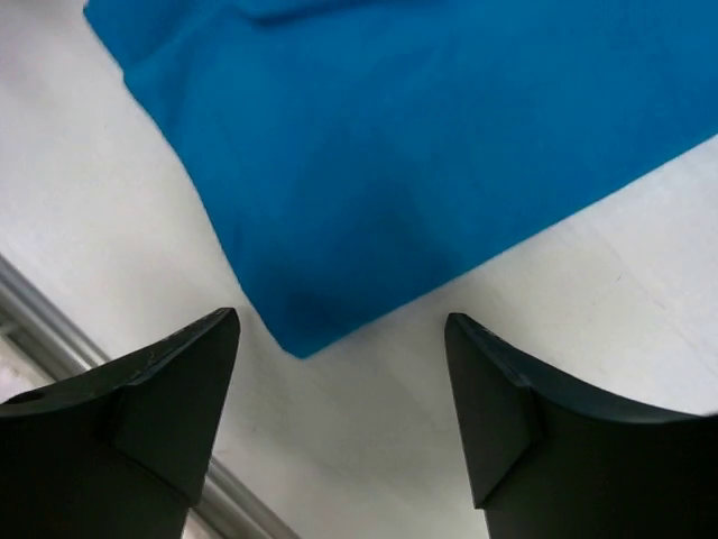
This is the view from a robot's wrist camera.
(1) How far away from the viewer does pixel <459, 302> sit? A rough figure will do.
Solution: ~15 centimetres
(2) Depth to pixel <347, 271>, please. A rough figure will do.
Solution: ~15 centimetres
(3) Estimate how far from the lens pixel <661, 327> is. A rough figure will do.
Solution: ~14 centimetres
